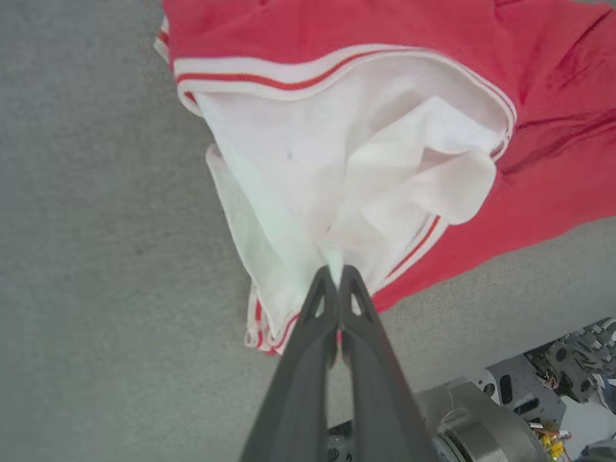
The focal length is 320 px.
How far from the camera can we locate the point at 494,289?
0.720ft

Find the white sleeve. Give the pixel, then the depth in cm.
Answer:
(350, 166), 16.2 cm

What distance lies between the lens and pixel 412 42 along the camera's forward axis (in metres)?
0.158

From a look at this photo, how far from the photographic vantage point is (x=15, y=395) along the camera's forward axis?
198mm

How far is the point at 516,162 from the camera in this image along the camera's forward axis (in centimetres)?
19.2

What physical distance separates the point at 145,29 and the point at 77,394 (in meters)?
0.215

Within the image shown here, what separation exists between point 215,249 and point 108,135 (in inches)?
3.24

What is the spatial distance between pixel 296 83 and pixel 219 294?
12.8cm

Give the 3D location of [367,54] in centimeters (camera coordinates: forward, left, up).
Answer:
(15.3, -3.0, 9.0)

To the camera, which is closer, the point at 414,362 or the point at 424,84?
the point at 424,84

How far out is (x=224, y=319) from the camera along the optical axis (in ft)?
0.658

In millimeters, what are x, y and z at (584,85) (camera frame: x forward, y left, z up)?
(177, -180, 96)

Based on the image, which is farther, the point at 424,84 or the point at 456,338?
the point at 456,338

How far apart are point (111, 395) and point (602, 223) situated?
14.71 inches

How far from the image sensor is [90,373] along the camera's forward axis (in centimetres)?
20.0

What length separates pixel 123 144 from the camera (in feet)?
0.573

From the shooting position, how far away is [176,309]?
0.195 m

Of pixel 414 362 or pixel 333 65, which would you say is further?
pixel 414 362
